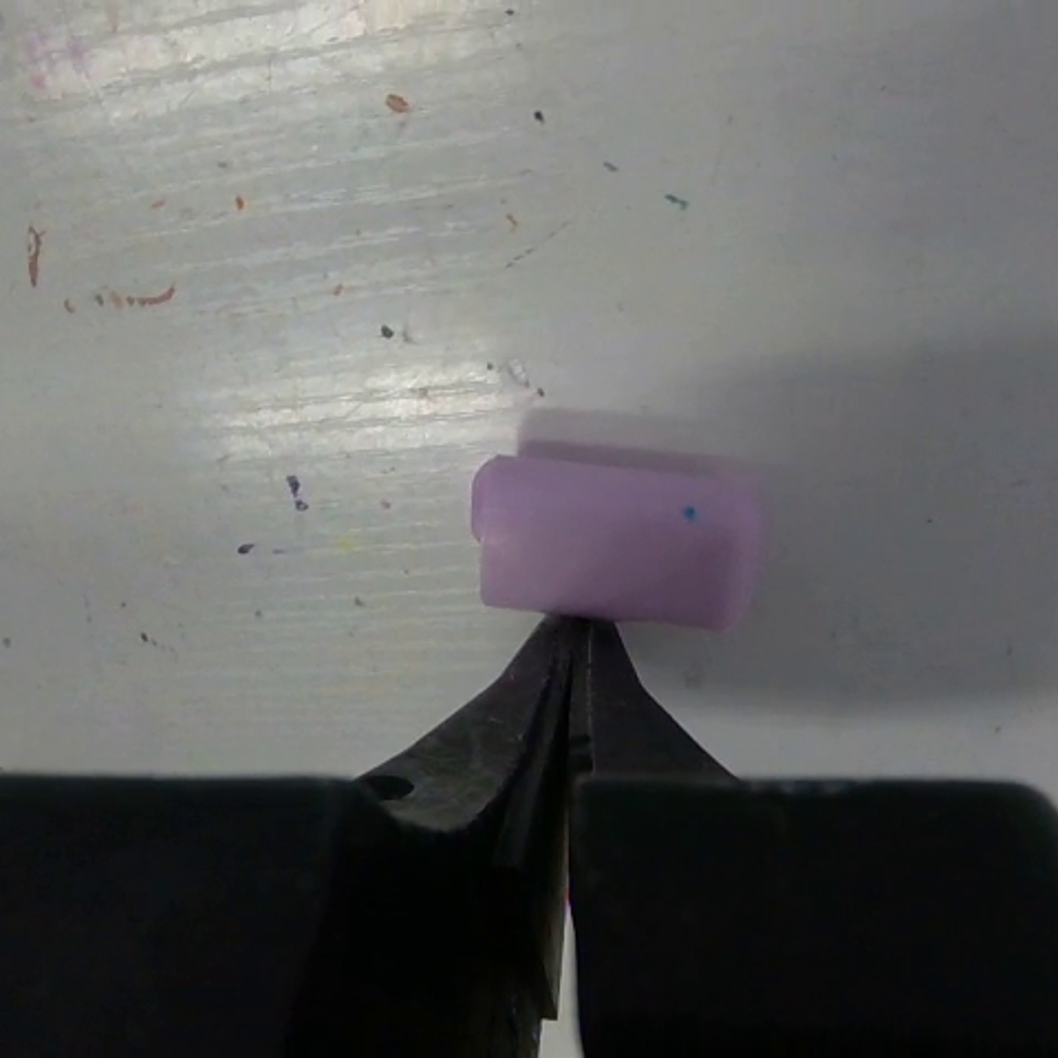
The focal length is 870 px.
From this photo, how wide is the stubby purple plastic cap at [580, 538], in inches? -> 1.0 inches
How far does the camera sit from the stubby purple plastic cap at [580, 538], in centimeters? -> Depth: 13.5 centimeters.
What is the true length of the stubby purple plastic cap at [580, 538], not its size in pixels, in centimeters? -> I'd say 4.6 centimeters.
